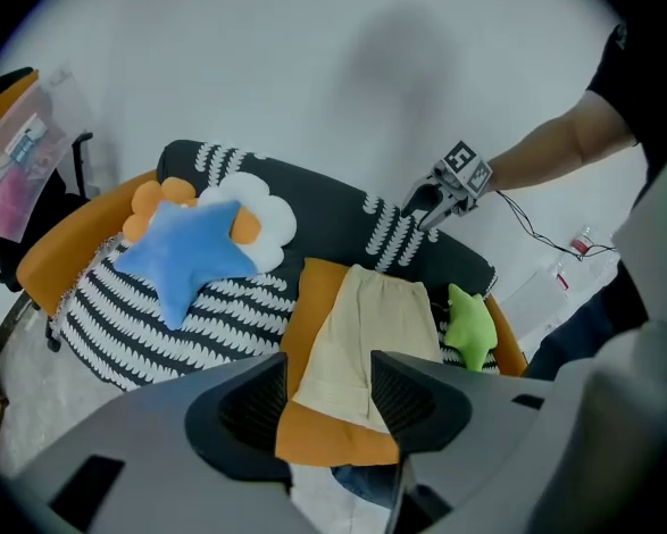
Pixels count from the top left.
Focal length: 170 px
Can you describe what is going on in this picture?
A dark sofa with white leaf-like patterns and orange ends stands against a pale wall, with colorful cushions and a cream garment on it. A person's arm reaches in from the right, near a gripper with black-and-white square markers. Large gray and black gripper jaws fill the bottom of the view.

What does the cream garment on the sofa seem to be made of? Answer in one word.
Fabric

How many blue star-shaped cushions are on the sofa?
Just one

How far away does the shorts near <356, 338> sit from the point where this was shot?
The z-distance from the camera to the shorts near <356, 338> is 0.313 m.

